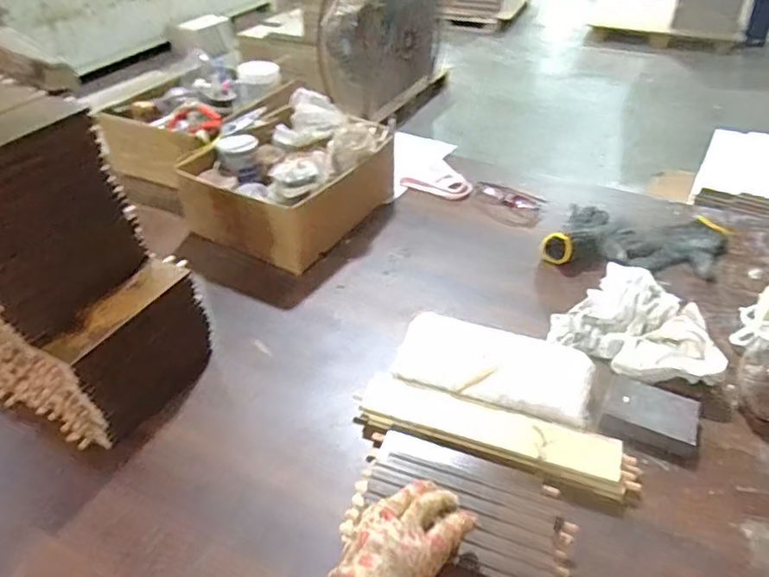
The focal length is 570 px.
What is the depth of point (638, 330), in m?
0.758
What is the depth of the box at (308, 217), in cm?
95.8
